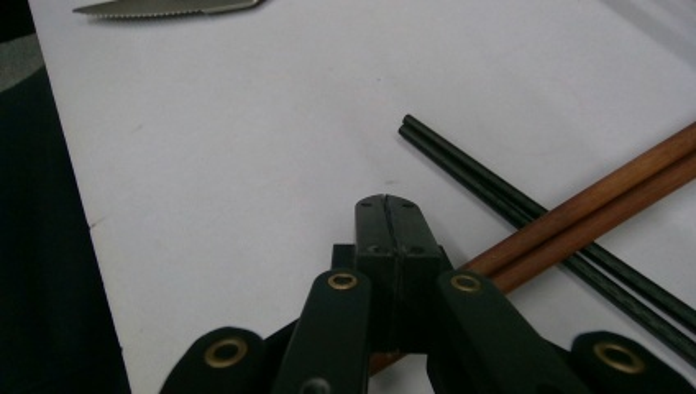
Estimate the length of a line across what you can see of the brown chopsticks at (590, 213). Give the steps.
Real size ~ 1.4 cm
Endpoints: (579, 194), (603, 233)
Size in the image = sqrt((603 - 579)**2 + (233 - 194)**2) = 46 px
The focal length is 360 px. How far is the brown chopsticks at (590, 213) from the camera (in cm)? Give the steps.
Depth = focal length * real size / size in the image = 360 * 1.4 / 46 = 11.0 cm
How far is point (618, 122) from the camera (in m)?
0.126
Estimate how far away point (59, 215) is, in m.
0.153
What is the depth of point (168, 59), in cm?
17.1
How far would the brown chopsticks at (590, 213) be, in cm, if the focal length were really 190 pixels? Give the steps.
Depth = focal length * real size / size in the image = 190 * 1.4 / 46 = 5.8 cm
